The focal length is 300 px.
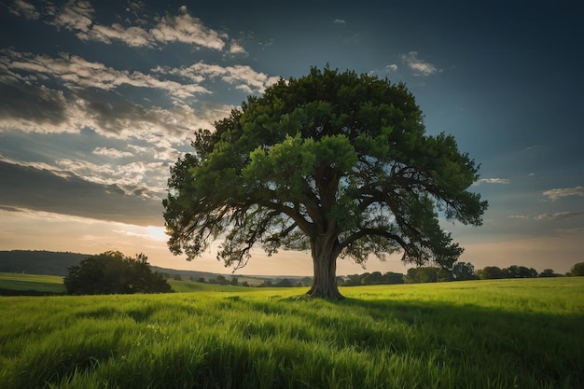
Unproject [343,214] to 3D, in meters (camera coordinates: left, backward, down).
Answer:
(-2.68, -15.57, 1.01)

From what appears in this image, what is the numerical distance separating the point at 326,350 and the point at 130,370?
214 centimetres

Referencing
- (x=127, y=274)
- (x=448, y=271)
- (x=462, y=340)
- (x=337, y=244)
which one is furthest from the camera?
(x=127, y=274)

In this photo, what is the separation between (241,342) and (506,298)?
2006 cm

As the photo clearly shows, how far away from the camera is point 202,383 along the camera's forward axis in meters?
3.12

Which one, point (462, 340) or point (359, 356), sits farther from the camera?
point (462, 340)

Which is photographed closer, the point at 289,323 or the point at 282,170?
the point at 289,323

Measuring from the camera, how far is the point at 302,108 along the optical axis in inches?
735

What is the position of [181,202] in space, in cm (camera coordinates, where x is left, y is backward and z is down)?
(640, -1744, 49)

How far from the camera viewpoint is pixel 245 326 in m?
5.29

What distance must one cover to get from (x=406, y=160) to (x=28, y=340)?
17485mm

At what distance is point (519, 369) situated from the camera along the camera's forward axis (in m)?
4.18

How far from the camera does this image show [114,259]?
56000 mm

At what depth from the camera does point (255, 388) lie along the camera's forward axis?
115 inches

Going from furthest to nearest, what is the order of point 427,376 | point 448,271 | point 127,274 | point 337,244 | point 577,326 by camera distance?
point 127,274, point 337,244, point 448,271, point 577,326, point 427,376

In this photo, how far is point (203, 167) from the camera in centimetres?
1744

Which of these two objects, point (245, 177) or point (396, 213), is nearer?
point (245, 177)

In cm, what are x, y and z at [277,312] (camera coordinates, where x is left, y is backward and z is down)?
(40, -834, 325)

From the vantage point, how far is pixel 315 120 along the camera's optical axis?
65.9 ft

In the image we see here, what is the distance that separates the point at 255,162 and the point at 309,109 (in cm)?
583

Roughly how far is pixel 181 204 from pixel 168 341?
14.7 metres

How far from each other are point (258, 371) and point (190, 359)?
0.74m

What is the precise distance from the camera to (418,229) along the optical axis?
60.2 ft
